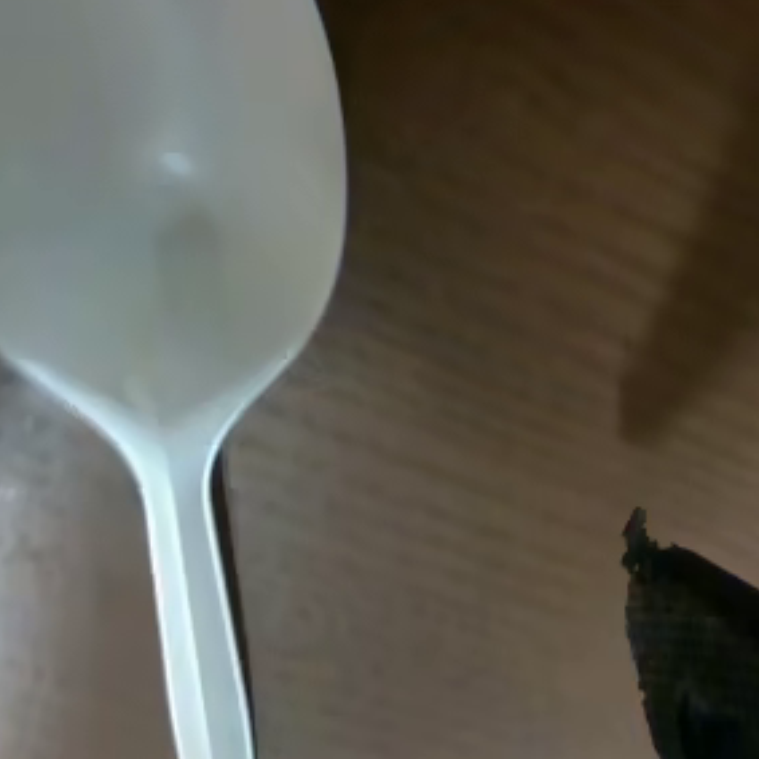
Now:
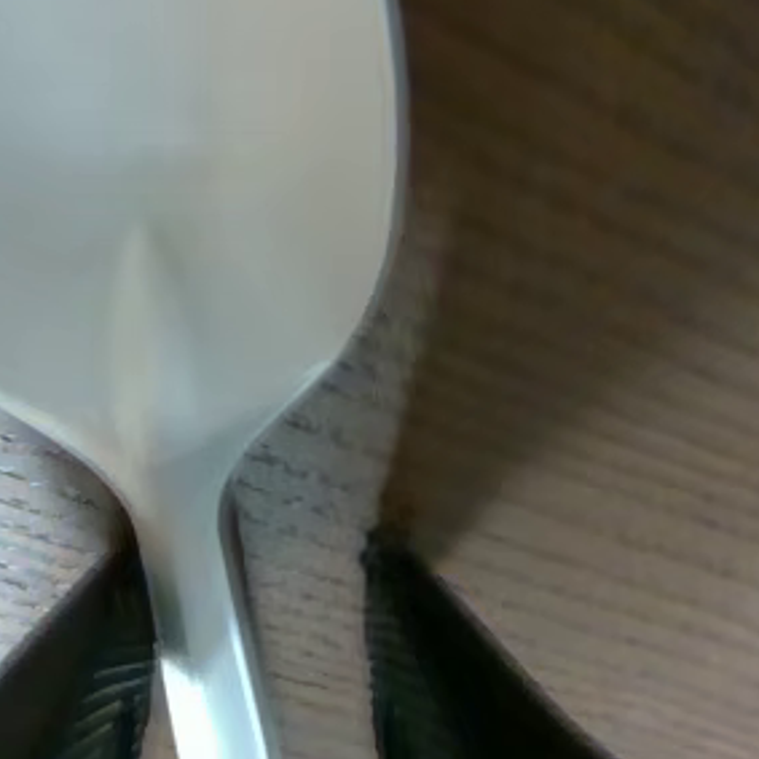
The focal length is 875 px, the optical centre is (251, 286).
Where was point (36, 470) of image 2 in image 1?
[61, 448]
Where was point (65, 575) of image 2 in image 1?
[80, 543]
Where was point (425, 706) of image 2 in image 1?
on the gripper
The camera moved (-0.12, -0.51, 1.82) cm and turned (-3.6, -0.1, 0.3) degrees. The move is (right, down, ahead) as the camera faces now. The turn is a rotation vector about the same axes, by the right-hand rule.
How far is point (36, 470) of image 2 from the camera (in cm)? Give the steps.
In image 1: (61, 448)
Lens distortion: small
With the camera's turn undone = (61, 448) rotated by (3.6, 0.1, -0.3) degrees = (65, 393)
Disparity in y = 393 - 470 = -77 px
Pixels from centre = 393 - 286 = 107 px
Depth = (focal length * move down - pixels from centre * move ahead) / disparity = (875 * (-0.51) - 107 * 1.82) / (-77) = (-446.25 - 194.74) / (-77) = -640.99 / (-77) = 8.3 cm
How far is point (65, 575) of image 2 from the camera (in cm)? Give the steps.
In image 1: (80, 543)
Lens distortion: small
With the camera's turn undone = (80, 543) rotated by (3.6, 0.1, -0.3) degrees = (86, 485)
Disparity in y = 485 - 575 = -90 px
Pixels from centre = 485 - 286 = 199 px
Depth = (focal length * move down - pixels from centre * move ahead) / disparity = (875 * (-0.51) - 199 * 1.82) / (-90) = (-446.25 - 362.18) / (-90) = -808.43 / (-90) = 9.0 cm
